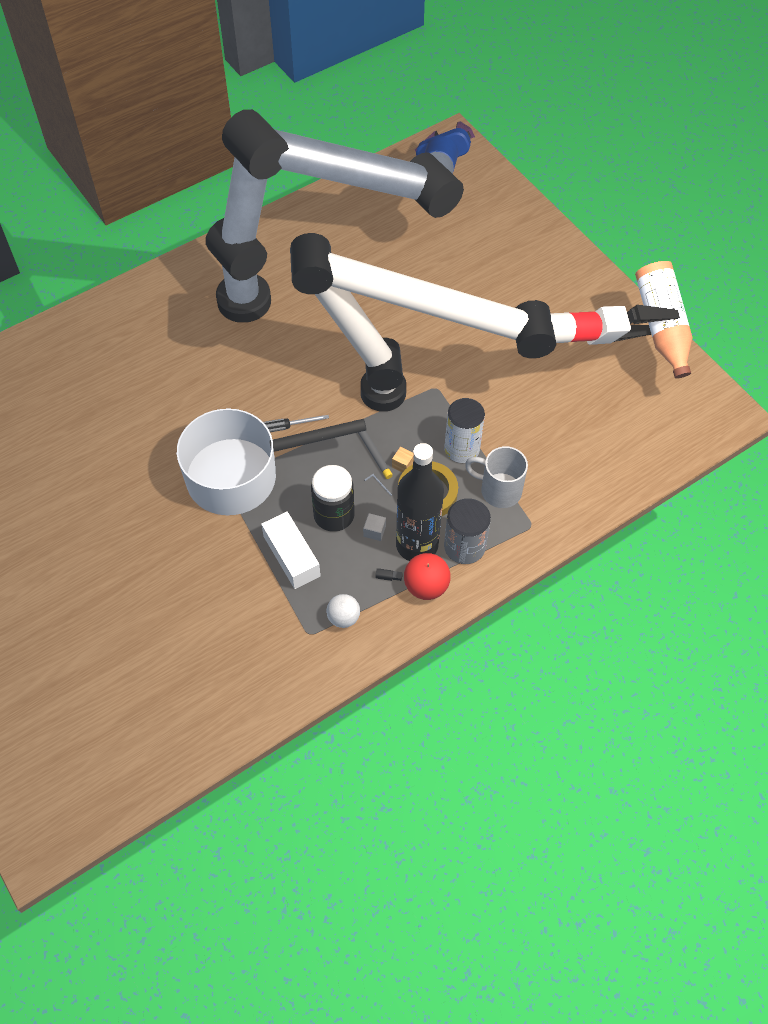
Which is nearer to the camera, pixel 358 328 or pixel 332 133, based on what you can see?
pixel 358 328

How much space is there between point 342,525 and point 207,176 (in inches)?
82.45

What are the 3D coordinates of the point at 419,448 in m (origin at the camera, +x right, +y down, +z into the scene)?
(0.055, -0.098, 1.765)

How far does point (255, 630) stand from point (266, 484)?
26.7 centimetres

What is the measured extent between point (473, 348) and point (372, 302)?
0.758 feet

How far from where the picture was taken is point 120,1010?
2474mm

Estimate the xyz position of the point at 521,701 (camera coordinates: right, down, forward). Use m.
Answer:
(0.342, 0.472, 2.833)

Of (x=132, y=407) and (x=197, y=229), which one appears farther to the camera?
(x=197, y=229)

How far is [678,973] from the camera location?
2518mm

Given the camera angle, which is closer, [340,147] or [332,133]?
[340,147]

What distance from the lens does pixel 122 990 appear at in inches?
98.21

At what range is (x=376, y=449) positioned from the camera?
2.11 metres

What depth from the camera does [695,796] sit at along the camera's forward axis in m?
2.72

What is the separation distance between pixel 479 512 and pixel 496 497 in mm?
115

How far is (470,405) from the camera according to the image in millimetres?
2025

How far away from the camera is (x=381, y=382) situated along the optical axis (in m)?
2.09

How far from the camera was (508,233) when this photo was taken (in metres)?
2.40
